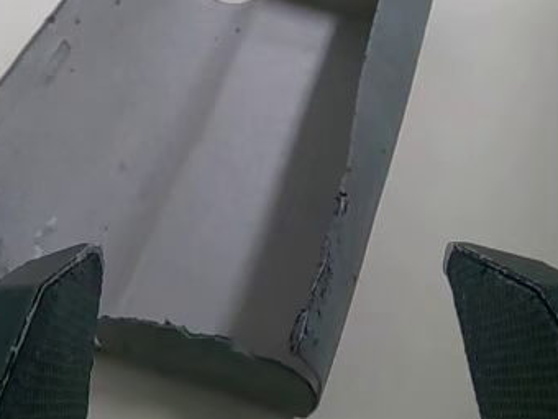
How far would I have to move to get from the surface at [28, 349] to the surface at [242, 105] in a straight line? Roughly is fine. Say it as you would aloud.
Seventeen centimetres
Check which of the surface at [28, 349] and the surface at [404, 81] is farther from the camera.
The surface at [404, 81]
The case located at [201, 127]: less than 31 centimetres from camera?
Yes
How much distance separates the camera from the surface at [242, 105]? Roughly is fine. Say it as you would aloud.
Twenty-three centimetres
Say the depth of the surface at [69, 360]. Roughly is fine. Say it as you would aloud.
Eight centimetres
